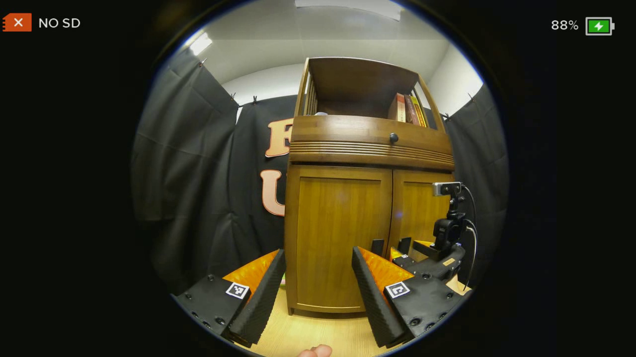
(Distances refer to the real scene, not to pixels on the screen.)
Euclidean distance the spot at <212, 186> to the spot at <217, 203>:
156 millimetres
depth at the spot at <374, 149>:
375 millimetres
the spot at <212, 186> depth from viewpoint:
1058 millimetres
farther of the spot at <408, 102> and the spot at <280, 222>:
the spot at <280, 222>
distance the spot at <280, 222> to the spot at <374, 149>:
880 millimetres
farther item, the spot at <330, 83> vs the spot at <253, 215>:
the spot at <253, 215>
